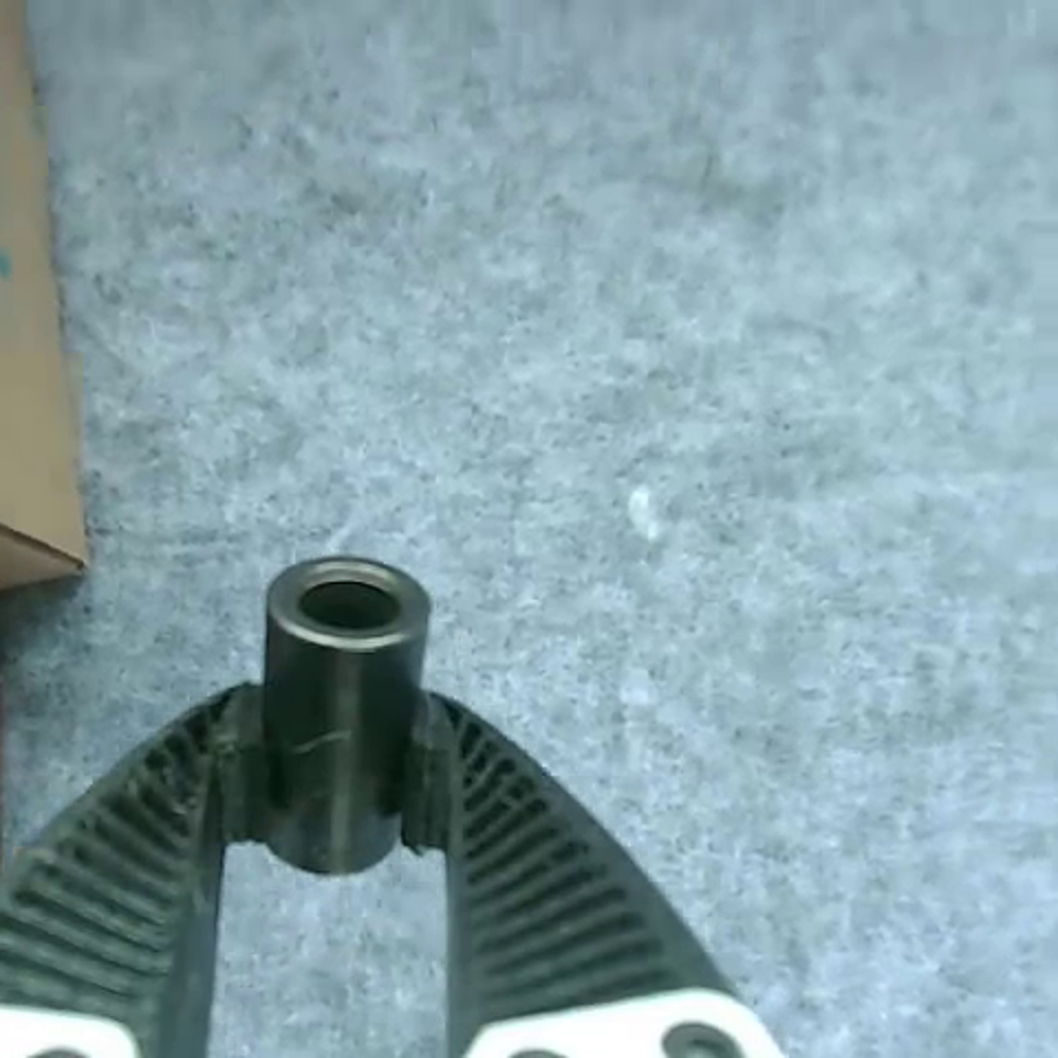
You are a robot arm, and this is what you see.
The width across the black sleeve works out to 1.7 centimeters.
Judging from the image, the black sleeve is about 3.8 centimeters long.
